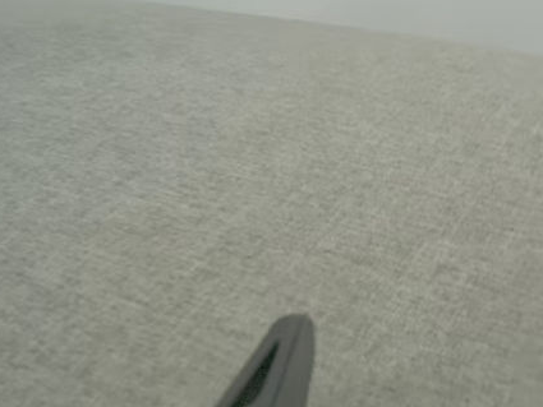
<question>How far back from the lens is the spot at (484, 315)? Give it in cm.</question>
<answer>12.7</answer>
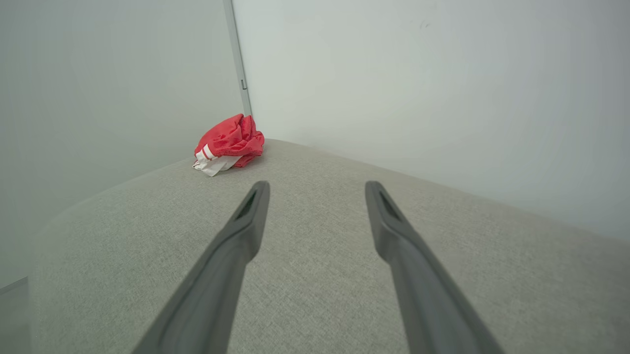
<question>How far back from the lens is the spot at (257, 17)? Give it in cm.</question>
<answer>76.9</answer>
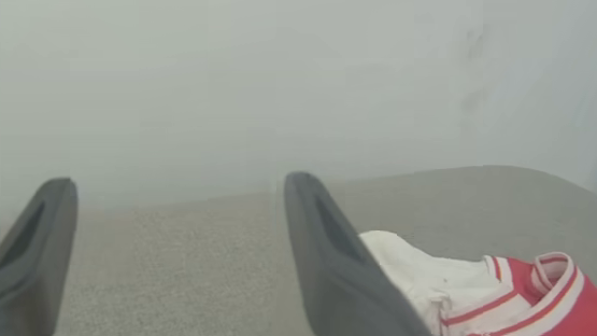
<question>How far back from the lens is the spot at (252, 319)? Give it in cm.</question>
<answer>35.3</answer>
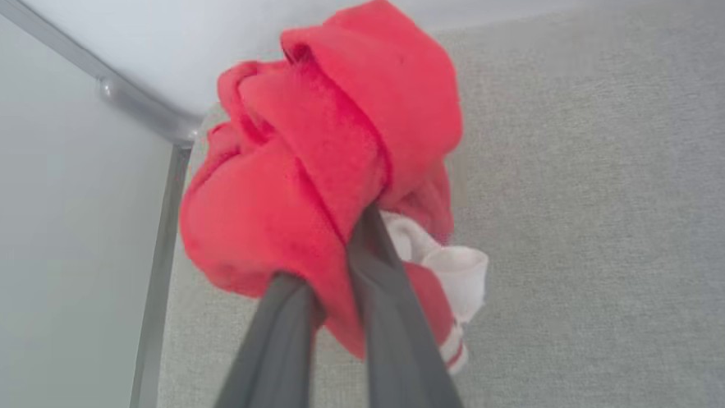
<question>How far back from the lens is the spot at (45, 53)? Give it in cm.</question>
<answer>47.7</answer>
